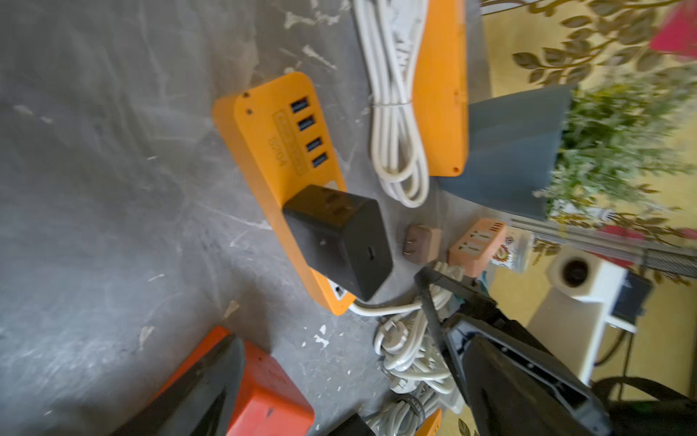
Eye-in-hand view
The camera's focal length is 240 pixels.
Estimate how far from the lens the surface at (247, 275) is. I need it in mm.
about 162 mm

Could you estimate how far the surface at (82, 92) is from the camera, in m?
about 0.097 m

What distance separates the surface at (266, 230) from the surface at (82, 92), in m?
about 0.103 m

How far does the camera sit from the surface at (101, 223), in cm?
about 10.8 cm

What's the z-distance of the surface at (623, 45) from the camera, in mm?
about 314 mm

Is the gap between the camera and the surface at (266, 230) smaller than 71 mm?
no

